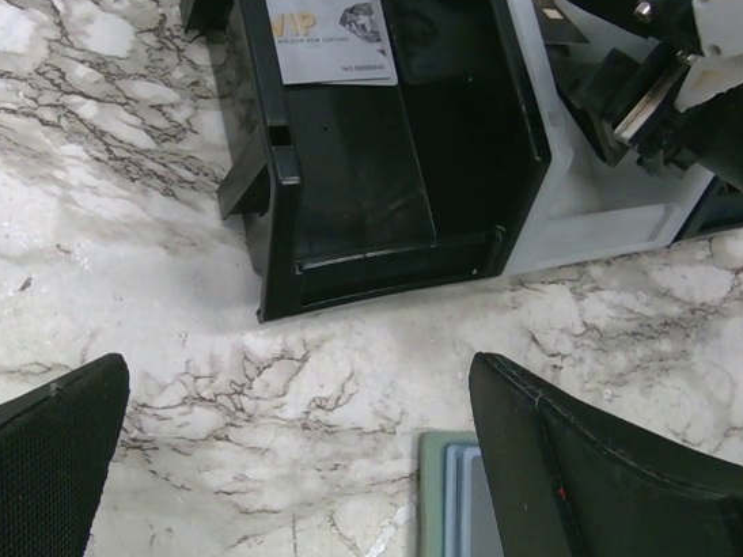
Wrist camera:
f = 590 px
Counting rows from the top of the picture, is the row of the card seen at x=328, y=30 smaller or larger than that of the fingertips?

Smaller

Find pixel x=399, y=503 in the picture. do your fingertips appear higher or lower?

Higher

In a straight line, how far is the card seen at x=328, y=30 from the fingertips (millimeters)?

Roughly 211 millimeters

